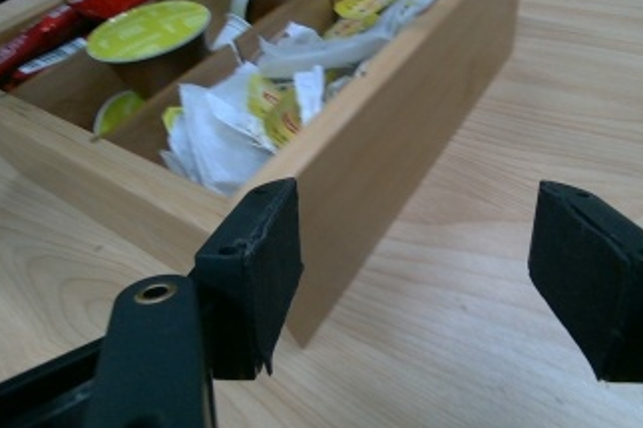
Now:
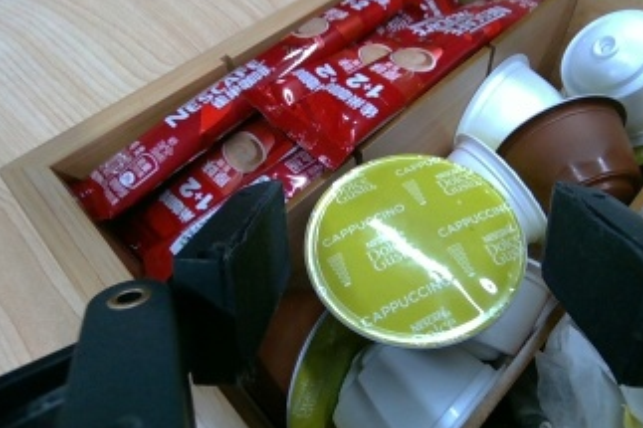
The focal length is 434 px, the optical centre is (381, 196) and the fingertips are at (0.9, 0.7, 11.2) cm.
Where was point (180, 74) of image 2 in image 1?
[31, 9]
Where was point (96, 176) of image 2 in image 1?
out of view
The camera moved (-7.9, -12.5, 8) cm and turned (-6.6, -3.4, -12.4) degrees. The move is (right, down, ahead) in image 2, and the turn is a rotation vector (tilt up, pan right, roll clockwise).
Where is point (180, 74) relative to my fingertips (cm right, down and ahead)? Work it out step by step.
Match in image 1: (31, 9)
Lens distortion: small
With the camera's turn undone = (31, 9) rotated by (6.6, 3.4, 12.4) degrees = (104, -115)
Disparity in y = -115 - 74 = -189 px
Pixels from centre = -115 - 196 = -311 px
Depth = (focal length × move down - pixels from centre × move ahead) / disparity = (434 × (-12.5) - (-311) × 8) / (-189) = (-5425 - (-2488)) / (-189) = -2937 / (-189) = 15.5 cm
Right of the camera = (x - centre x) × depth / focal length = (180 - 381) × 15.5 / 434 = -7.2 cm
Down from the camera = (y - centre y) × depth / focal length = (74 - 196) × 15.5 / 434 = -4.4 cm
From the fingertips = (right, down, depth) - fingertips = (-7.2, -4.4, 15.5) - (0.9, 0.7, 11.2) = (-8.1, -5.1, 4.3) cm
Between the fingers? no
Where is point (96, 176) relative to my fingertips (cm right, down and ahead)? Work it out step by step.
Match in image 1: out of view, so can't triangulate
Depth ≈ 13.9 cm
Right of the camera = (x - centre x) × depth / focal length = (96 - 381) × 13.9 / 434 = -9.1 cm
Down from the camera = (y - centre y) × depth / focal length = (176 - 196) × 13.9 / 434 = -0.6 cm
From the fingertips = (right, down, depth) - fingertips = (-9.1, -0.6, 13.9) - (0.9, 0.7, 11.2) = (-10.0, -1.3, 2.7) cm
Between the fingers? no
